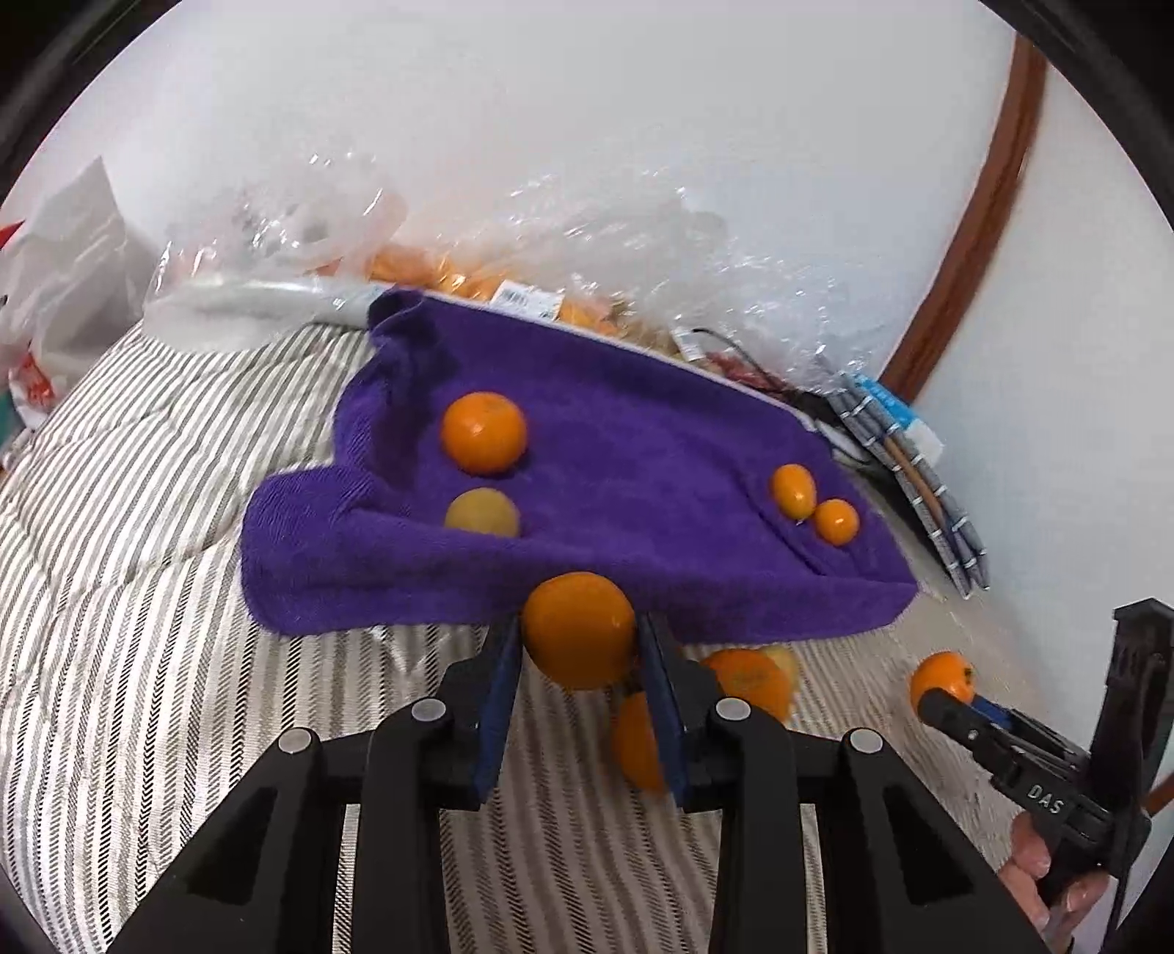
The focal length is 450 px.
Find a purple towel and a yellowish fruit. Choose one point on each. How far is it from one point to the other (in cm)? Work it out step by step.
Purple towel: at (624, 470), depth ≈ 25.6 cm
Yellowish fruit: at (483, 512), depth ≈ 16.0 cm
Offset in the image plane ≈ 6.4 cm
Depth offset = 25.6 − 16.0 = 9.6 cm
Distance = √(offset in the image plane² + depth offset²) = √(6.4² + 9.6²) = 11.5 cm
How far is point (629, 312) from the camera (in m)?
0.399
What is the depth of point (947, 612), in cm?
31.3
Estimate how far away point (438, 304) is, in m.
0.263
